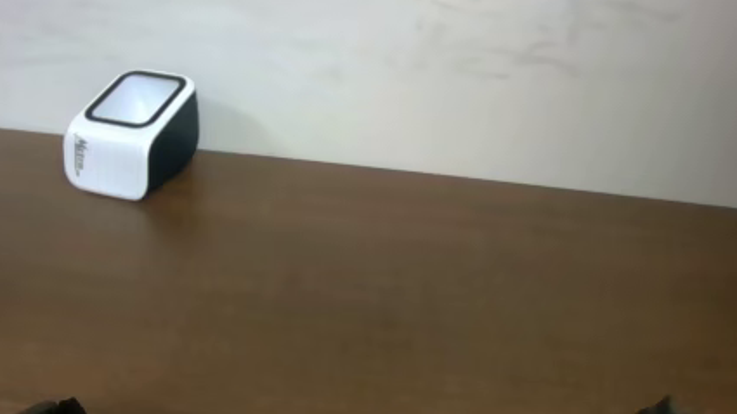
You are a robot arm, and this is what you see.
How far into the scene is the spot at pixel [529, 125], counting from the camera? Tell me briefly.
Answer: Estimated at 59.6 cm.
What's the 3D distance the spot at pixel [621, 68] to the spot at pixel [534, 295]? Tell me briefly.
Answer: Just about 26.7 cm.
Depth reading at the spot at pixel [505, 0]? Tell me briefly.
Answer: Estimated at 54.4 cm.
Please tell me the depth of the spot at pixel [391, 409] as seen from the camera. Tell me briefly.
Answer: About 31.9 cm from the camera.
Please compute the straight-line distance between the spot at pixel [325, 258] and the spot at pixel [529, 125]. Tell me briefly.
Answer: ~27.7 cm
